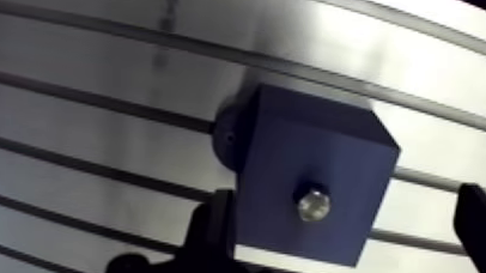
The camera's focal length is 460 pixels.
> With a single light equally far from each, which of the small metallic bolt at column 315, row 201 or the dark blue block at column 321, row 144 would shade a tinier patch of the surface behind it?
the small metallic bolt
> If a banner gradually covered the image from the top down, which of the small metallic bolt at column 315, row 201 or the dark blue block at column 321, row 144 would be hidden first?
the dark blue block
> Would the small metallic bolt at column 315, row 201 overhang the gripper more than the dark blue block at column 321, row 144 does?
no
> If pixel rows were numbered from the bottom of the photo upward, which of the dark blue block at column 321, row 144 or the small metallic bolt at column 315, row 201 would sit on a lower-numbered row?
the small metallic bolt
